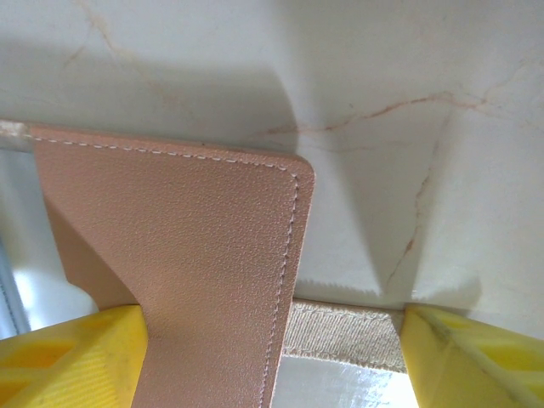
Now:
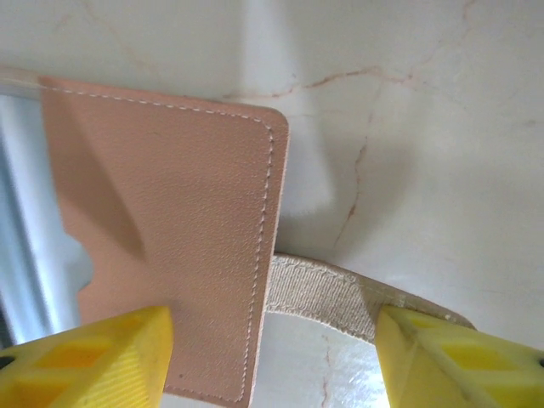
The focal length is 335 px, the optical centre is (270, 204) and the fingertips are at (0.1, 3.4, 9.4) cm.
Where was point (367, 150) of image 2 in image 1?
[430, 181]
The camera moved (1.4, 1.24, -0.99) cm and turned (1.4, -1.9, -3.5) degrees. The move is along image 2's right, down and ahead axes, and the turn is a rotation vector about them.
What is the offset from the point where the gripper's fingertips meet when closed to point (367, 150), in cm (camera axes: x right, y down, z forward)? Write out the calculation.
In image 1: (430, 181)
Lens distortion: small
Corrected for the turn = (430, 181) rotated by (-1.4, 1.9, 3.5) degrees = (445, 199)
Parallax in x = 445 - 367 = 78 px
Pixels from centre = 445 - 270 = 175 px
Depth = (focal length · move right - pixels from centre · move ahead) / parallax = (335 · 1.4 - 175 · (-0.99)) / 78 = (469 - (-173.25)) / 78 = 642.25 / 78 = 8.2 cm
Right of the camera = (x - centre x) · depth / focal length = (367 - 270) · 8.2 / 335 = 2.4 cm
Down from the camera = (y - centre y) · depth / focal length = (150 - 204) · 8.2 / 335 = -1.3 cm
From the fingertips = (right, down, depth) - fingertips = (2.4, -1.3, 8.2) - (0.1, 3.4, 9.4) = (2.3, -4.7, -1.2) cm
Between the fingers? no
